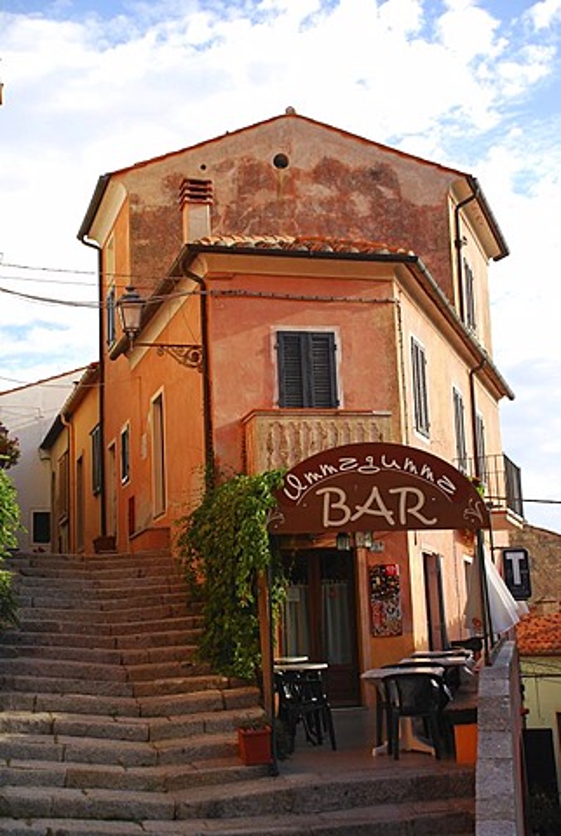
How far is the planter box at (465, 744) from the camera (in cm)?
1118.4
